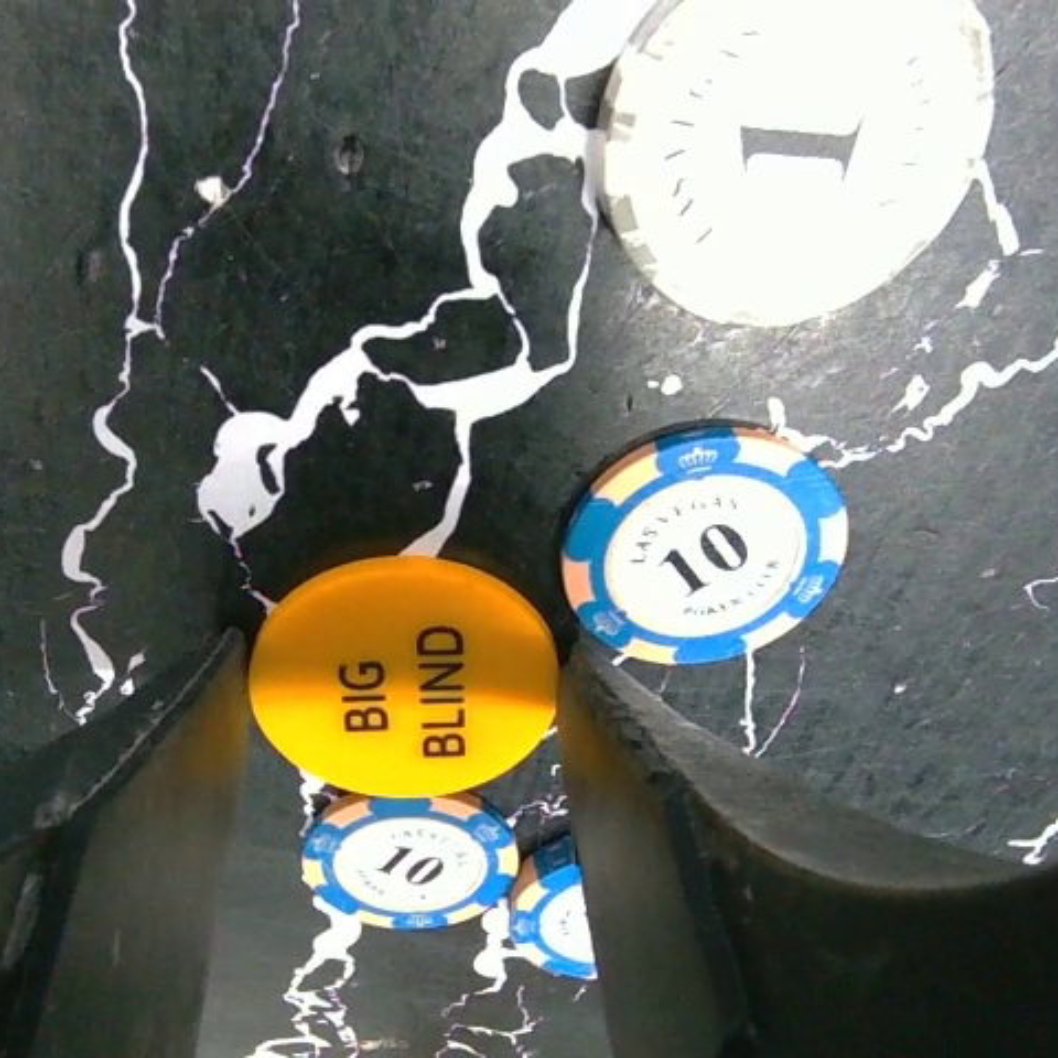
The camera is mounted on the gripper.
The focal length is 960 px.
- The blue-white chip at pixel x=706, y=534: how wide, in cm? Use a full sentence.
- Measured across, the blue-white chip at pixel x=706, y=534 comes to 3.9 cm.
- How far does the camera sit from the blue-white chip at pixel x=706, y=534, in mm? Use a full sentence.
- From the lens, the blue-white chip at pixel x=706, y=534 is about 133 mm away.
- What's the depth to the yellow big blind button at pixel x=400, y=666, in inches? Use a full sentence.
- Seen from the camera, the yellow big blind button at pixel x=400, y=666 lies at a depth of 5.5 in.
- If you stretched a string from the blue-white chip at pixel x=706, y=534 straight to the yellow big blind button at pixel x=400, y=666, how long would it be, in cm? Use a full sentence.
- The distance separating the blue-white chip at pixel x=706, y=534 and the yellow big blind button at pixel x=400, y=666 is roughly 4.7 cm.
